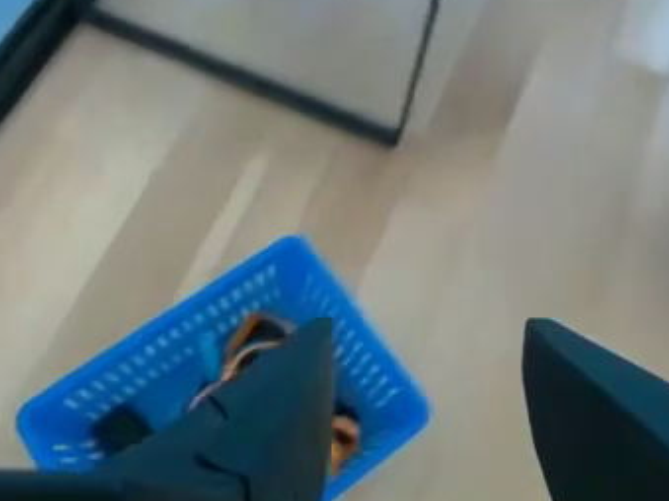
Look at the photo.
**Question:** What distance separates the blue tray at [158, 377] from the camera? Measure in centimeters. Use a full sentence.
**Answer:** From the viewpoint of this photo, the blue tray at [158, 377] is 34.3 cm away.

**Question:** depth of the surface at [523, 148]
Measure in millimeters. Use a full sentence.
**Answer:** From the viewpoint of this photo, the surface at [523, 148] is 411 mm away.

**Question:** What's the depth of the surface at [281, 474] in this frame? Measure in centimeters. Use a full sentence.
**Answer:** From the lens, the surface at [281, 474] is about 6.9 cm away.

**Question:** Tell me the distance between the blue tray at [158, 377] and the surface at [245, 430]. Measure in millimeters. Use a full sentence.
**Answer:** The distance separating the blue tray at [158, 377] and the surface at [245, 430] is roughly 291 mm.

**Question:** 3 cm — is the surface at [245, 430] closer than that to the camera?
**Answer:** no

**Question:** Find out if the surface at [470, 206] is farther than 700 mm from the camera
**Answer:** no

